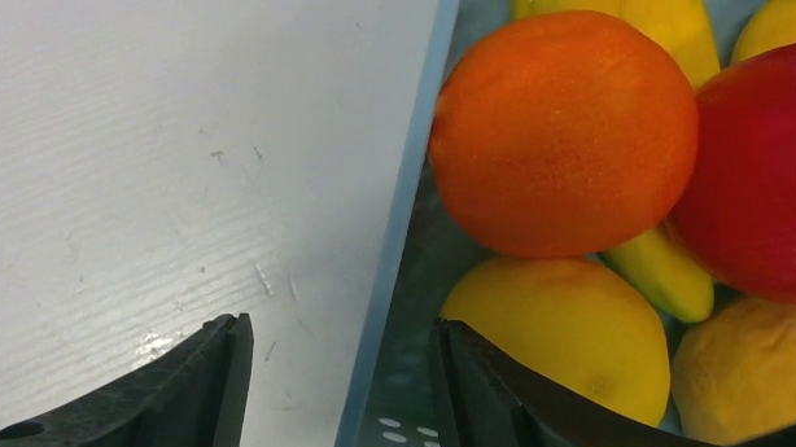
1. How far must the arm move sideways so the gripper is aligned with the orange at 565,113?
5.6 cm to the right
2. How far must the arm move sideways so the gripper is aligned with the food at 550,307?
6.2 cm to the right
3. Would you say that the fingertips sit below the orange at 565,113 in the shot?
yes
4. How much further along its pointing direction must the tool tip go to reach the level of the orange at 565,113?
approx. 3.3 cm
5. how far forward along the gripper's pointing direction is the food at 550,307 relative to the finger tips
approx. 1.3 cm
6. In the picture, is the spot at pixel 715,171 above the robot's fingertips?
yes
